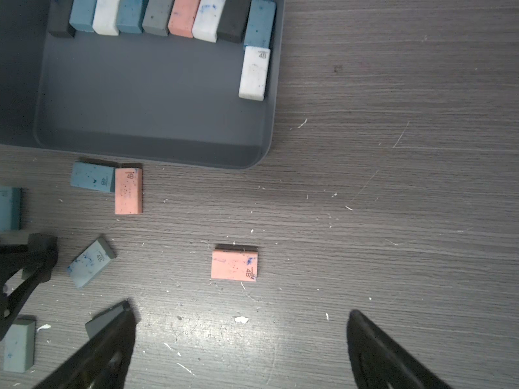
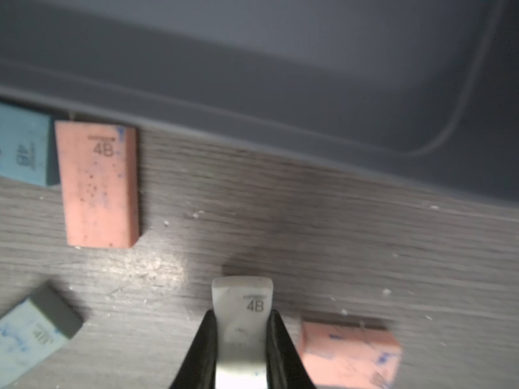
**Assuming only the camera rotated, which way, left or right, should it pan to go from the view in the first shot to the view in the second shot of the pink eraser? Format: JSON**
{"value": "right"}

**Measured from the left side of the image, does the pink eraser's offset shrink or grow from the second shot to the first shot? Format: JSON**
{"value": "grow"}

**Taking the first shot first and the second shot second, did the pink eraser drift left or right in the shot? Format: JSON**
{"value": "left"}

